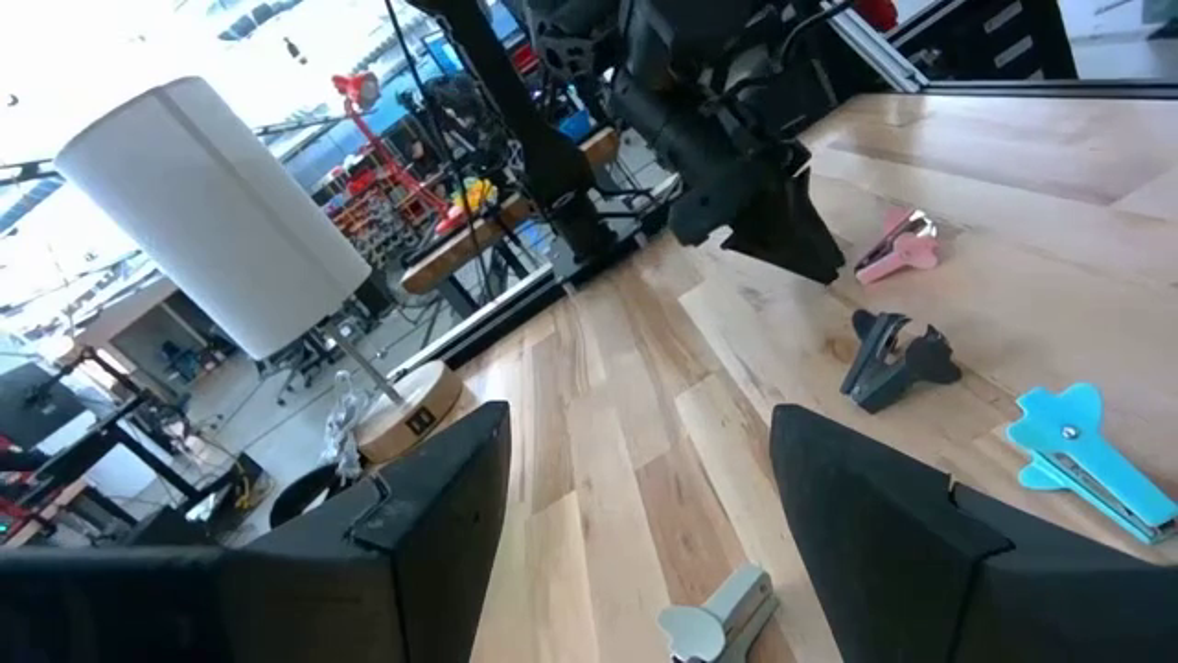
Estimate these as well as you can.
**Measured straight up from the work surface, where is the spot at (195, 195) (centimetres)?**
approximately 32.0 cm

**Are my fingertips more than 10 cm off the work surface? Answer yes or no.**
yes

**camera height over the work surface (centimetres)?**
approximately 23.4 cm

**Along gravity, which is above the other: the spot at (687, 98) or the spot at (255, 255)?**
the spot at (255, 255)

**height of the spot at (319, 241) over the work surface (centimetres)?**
approximately 22.4 cm

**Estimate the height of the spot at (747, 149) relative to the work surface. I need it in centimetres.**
approximately 11.6 cm

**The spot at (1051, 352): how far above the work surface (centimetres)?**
approximately 0.0 cm

